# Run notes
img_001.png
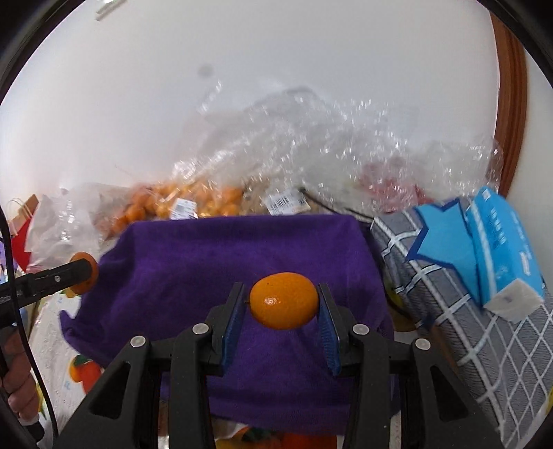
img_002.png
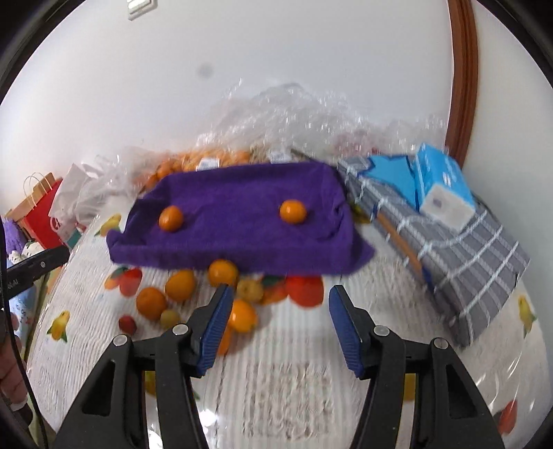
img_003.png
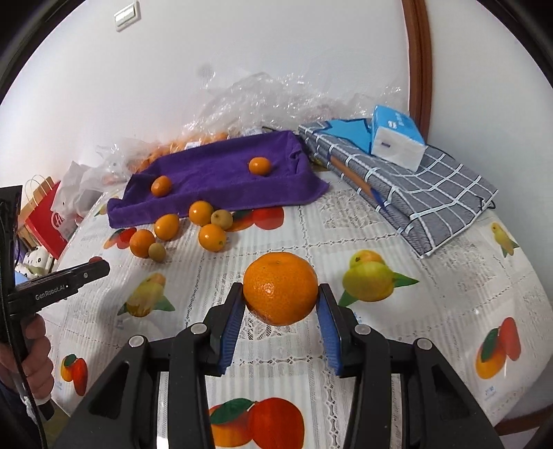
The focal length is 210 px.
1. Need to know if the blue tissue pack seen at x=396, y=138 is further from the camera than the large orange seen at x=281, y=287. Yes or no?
yes
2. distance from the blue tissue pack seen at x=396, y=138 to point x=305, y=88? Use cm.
About 30.8 centimetres.
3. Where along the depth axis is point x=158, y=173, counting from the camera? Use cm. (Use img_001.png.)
Estimated at 37.6 centimetres.
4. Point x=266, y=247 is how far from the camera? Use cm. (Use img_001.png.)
About 25.4 centimetres.
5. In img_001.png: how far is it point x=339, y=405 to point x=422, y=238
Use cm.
Straight line: 17.1 centimetres.
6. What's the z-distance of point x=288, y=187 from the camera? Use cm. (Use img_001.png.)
I'd say 28.2 centimetres.
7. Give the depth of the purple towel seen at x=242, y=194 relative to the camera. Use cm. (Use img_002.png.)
The purple towel seen at x=242, y=194 sits about 36.6 centimetres away.
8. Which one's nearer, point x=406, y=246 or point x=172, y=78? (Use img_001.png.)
That would be point x=406, y=246.
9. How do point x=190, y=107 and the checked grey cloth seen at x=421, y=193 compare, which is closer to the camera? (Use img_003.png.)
Going with the checked grey cloth seen at x=421, y=193.
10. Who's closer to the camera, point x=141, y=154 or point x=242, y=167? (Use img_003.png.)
Point x=242, y=167 is closer.
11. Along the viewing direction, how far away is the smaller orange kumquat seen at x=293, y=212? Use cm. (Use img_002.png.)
28.3 centimetres from the camera.
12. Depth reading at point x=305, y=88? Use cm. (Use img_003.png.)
Roughly 44.7 centimetres from the viewpoint.
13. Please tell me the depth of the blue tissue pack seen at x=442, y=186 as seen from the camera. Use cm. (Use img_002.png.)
Somewhere near 21.9 centimetres.
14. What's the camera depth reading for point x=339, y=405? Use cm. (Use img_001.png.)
I'd estimate 11.4 centimetres.
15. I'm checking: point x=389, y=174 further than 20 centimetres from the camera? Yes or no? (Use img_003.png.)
yes
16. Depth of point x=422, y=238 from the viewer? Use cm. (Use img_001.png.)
It's roughly 18.1 centimetres from the lens.
